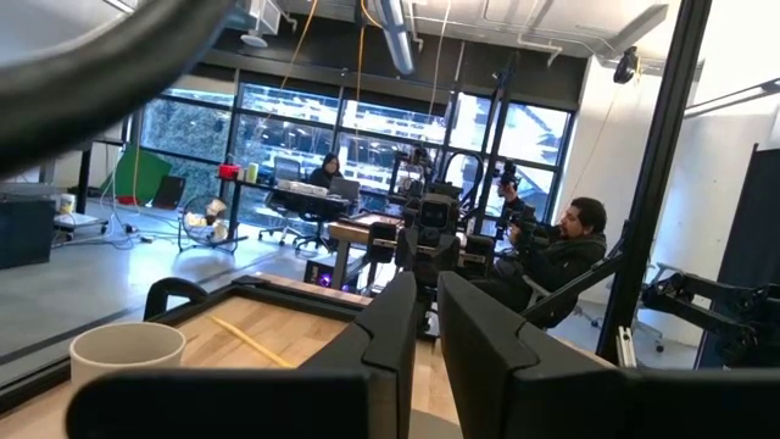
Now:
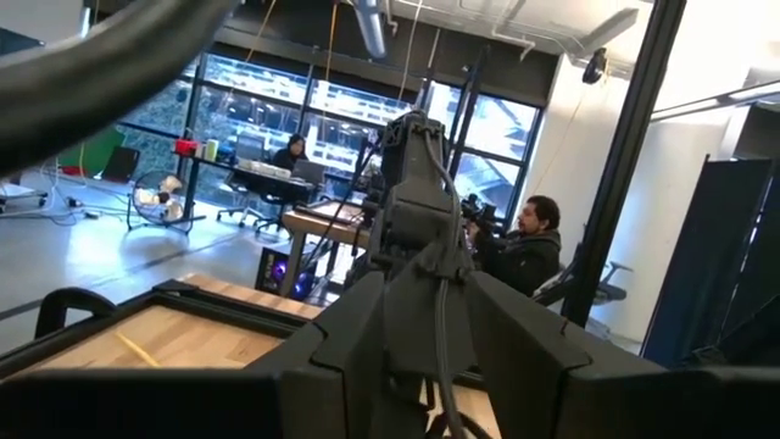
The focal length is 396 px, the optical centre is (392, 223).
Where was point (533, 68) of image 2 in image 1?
[561, 73]
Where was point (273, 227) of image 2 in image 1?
[312, 244]
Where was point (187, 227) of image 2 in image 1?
[232, 247]
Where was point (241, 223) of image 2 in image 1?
[282, 242]
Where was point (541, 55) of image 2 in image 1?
[569, 59]
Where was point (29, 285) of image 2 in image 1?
[99, 303]
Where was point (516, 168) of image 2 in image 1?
[550, 174]
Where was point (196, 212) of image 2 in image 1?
[240, 233]
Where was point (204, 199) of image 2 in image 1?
[244, 221]
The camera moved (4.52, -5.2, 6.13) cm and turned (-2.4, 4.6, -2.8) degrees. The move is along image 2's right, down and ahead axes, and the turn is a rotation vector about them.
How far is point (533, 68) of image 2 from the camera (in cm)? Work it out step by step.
In image 1: (561, 73)
Lens distortion: small
With the camera's turn undone = (561, 73) rotated by (2.4, -4.6, 2.8) degrees = (534, 66)
Shift in y = 66 - 68 = -2 px, too small to triangulate
Estimated depth ≈ 410.2 cm
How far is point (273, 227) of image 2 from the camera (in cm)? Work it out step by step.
In image 1: (312, 244)
Lens distortion: small
With the camera's turn undone = (312, 244) rotated by (2.4, -4.6, 2.8) degrees = (278, 223)
Shift in x = 278 - 273 = 5 px, too small to triangulate
Estimated depth ≈ 466.9 cm
